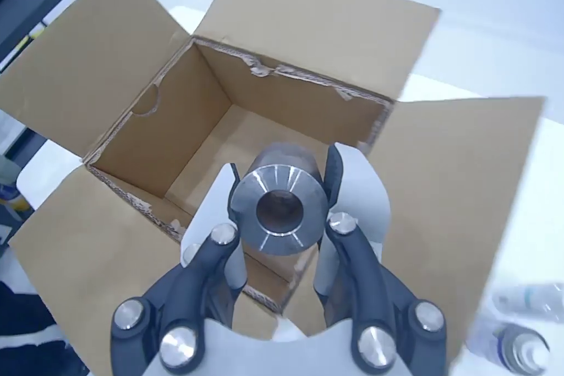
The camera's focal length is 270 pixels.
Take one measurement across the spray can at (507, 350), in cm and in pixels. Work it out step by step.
Physical size ≈ 4.1 cm
Edge pixels: (502, 367), (516, 324)
Apparent size = √((516 − 502)² + (367 − 324)²) = 45 px
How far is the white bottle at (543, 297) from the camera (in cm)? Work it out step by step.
Physical size ≈ 3.4 cm
Edge pixels: (543, 283), (543, 319)
Apparent size = 319 − 283 = 36 px
Depth = focal length × physical size ÷ apparent size = 270 × 3.4 ÷ 36 = 25.5 cm
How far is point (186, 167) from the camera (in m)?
0.470
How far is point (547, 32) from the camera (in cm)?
116.0
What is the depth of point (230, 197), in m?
0.109
